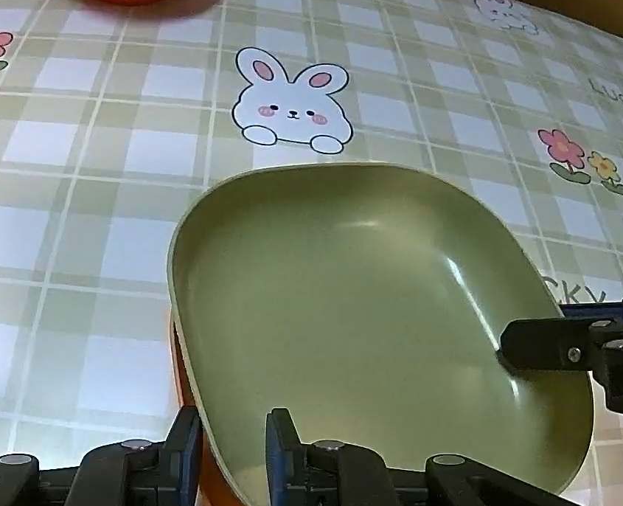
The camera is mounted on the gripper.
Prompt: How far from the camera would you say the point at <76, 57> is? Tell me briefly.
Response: It's roughly 29.5 cm from the lens.

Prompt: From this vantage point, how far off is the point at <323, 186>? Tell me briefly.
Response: It's about 20.2 cm away.

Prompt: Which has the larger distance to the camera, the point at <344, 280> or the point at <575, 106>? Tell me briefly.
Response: That's the point at <575, 106>.

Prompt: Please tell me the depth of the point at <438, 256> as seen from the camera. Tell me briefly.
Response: Close to 21.6 cm.

